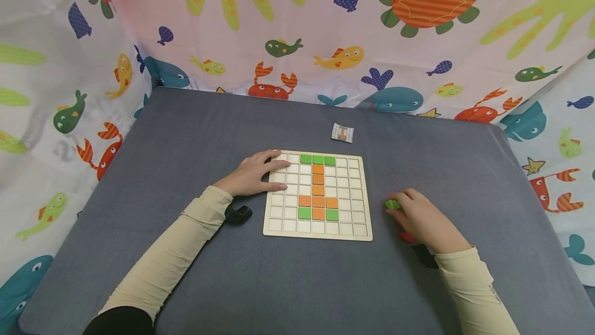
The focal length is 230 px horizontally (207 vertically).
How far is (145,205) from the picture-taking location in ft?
1.495

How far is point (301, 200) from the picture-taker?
1.586 feet

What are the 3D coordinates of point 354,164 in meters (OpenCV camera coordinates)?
(0.141, -0.008, 0.544)

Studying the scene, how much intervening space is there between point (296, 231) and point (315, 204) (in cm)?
7.6

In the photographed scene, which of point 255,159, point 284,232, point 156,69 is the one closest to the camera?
point 284,232

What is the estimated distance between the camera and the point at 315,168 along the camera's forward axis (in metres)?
0.528

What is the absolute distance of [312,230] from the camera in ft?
1.487

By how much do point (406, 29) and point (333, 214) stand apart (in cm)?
45.3

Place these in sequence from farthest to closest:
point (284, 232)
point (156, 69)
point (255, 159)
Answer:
point (156, 69) > point (255, 159) > point (284, 232)

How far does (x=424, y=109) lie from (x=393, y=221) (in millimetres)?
386

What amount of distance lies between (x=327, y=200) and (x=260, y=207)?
0.144 m

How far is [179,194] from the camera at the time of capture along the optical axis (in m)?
0.476

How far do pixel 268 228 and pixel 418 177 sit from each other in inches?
15.04

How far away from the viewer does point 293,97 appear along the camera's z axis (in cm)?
64.0

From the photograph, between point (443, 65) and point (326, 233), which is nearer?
point (326, 233)

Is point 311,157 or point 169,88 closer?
point 311,157

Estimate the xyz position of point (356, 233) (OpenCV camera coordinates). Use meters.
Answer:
(0.122, 0.147, 0.457)

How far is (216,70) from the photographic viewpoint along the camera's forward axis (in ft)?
1.872

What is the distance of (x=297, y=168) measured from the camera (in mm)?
525

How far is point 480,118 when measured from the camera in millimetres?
664

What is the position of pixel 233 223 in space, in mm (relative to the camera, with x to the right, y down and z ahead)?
(-124, 121, 443)

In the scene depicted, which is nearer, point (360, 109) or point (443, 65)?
point (443, 65)

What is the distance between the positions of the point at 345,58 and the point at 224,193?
43.4cm
